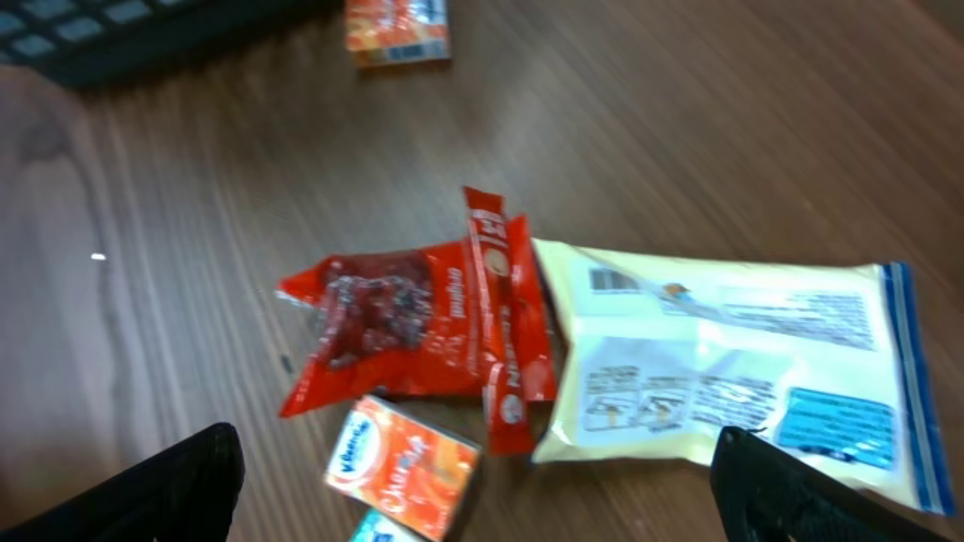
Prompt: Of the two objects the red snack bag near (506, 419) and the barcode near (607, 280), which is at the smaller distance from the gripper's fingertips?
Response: the red snack bag

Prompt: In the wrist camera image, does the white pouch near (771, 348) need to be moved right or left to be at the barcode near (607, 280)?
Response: left

